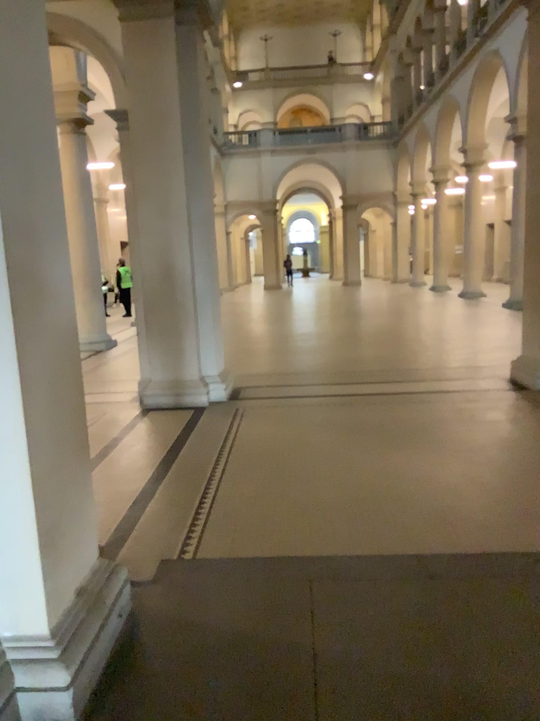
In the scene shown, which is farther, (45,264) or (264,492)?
(264,492)

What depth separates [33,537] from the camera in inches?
79.1

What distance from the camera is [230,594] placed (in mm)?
2730

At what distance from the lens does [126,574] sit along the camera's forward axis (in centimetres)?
289

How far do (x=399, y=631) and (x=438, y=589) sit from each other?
0.38 metres

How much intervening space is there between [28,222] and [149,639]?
67.8 inches

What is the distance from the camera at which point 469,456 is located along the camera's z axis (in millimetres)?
4367

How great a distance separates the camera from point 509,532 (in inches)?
126

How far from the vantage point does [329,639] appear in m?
2.38

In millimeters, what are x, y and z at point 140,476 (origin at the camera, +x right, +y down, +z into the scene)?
(-923, 888, 4234)

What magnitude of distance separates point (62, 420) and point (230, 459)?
239 cm

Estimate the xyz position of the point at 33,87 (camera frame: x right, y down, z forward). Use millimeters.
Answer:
(-796, -897, 1989)

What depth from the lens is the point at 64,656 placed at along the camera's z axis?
2.09m

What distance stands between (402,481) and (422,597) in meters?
1.35

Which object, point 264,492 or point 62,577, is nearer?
point 62,577

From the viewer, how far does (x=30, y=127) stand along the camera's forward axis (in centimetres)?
196

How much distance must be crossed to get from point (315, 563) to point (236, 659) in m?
0.78

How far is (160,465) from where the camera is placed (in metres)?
4.46

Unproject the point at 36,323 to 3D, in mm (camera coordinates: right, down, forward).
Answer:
(-800, -99, 2025)

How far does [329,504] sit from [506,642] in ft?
4.80
